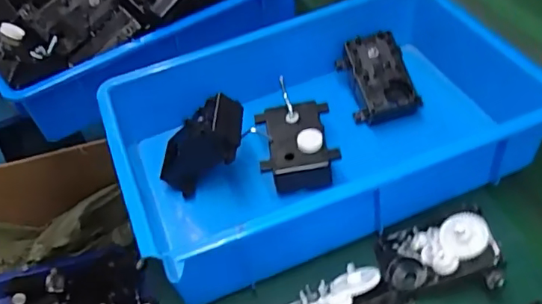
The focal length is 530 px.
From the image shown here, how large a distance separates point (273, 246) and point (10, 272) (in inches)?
36.93

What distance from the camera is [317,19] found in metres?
0.624

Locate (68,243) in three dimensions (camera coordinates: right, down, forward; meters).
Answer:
(-0.437, 0.197, 1.159)

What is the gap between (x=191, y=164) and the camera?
566 mm

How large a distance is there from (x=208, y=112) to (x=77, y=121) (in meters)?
0.319

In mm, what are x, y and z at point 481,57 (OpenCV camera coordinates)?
(213, -96, 532)

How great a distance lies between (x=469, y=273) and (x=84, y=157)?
91.2 cm

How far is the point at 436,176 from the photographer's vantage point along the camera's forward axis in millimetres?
477

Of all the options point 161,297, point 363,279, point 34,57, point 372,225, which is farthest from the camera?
point 161,297

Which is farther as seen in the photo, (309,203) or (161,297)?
(161,297)

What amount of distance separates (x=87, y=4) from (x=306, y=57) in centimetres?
28.2

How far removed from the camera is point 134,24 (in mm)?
666

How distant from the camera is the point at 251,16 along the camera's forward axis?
702mm

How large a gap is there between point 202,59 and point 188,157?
124mm

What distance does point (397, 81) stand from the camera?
60.9cm

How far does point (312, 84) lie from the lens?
685mm

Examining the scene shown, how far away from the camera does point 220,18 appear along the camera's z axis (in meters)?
0.684

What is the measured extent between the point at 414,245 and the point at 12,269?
1003 millimetres

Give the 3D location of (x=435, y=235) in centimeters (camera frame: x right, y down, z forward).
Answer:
(14.6, 7.4, 47.0)

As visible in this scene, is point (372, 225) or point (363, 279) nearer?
point (363, 279)

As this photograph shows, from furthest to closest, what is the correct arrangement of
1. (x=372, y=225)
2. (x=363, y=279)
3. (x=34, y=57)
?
(x=34, y=57)
(x=372, y=225)
(x=363, y=279)

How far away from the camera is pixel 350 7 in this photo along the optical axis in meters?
0.622

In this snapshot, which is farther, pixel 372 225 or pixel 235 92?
pixel 235 92
